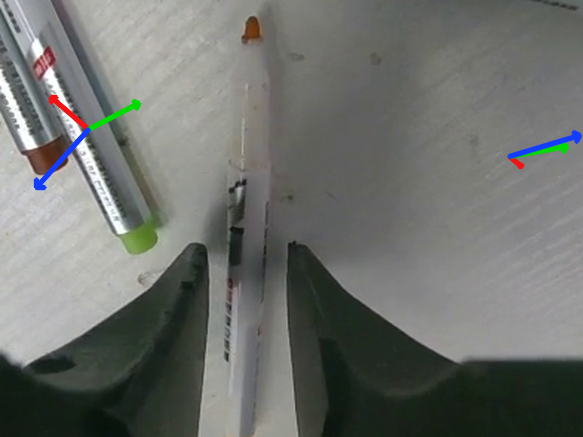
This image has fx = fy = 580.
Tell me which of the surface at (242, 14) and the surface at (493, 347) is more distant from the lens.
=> surface at (493, 347)
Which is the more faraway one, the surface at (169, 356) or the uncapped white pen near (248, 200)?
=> uncapped white pen near (248, 200)
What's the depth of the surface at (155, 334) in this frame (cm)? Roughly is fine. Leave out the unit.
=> 9
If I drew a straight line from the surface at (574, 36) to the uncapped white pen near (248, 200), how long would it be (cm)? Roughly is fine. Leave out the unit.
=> 8
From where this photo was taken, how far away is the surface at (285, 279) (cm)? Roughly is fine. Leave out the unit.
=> 16
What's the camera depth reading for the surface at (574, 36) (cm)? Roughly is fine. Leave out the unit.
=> 12
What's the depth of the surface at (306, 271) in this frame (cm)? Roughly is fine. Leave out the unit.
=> 12
